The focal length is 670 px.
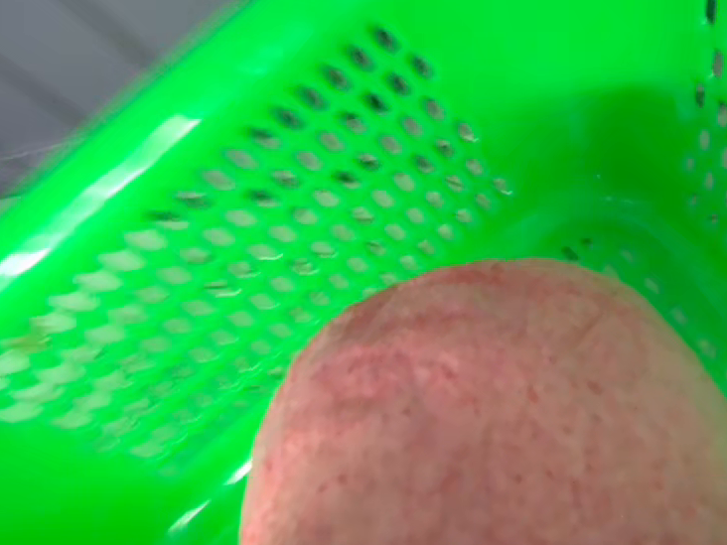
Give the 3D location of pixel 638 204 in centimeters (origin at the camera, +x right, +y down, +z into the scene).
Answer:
(7.7, -1.8, 17.5)

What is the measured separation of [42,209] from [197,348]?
0.174 feet

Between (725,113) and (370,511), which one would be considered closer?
(370,511)

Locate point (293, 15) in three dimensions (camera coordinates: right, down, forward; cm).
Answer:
(-1.3, -5.0, 14.3)

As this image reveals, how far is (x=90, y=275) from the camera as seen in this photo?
0.167m

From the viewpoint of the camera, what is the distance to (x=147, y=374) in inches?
7.62

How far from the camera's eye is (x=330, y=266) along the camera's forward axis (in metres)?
0.189

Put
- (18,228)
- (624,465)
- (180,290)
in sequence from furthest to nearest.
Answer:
(180,290) > (18,228) > (624,465)

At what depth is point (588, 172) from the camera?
0.181 m

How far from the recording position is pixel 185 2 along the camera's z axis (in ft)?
0.756

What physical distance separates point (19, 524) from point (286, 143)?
11.4cm

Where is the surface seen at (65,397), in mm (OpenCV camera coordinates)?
(-71, 28, 188)

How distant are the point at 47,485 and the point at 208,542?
48 millimetres

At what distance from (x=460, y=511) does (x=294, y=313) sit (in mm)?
131

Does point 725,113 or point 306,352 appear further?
point 725,113

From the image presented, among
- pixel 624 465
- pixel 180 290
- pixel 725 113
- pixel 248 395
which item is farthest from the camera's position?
pixel 248 395

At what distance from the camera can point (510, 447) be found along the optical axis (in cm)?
6.8

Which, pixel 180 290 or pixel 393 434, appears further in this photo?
pixel 180 290

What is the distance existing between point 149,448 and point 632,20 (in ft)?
0.552

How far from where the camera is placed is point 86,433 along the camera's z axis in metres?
0.197

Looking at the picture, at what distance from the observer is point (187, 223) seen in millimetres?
168

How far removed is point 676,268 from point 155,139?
130mm

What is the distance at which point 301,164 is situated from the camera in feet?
0.546
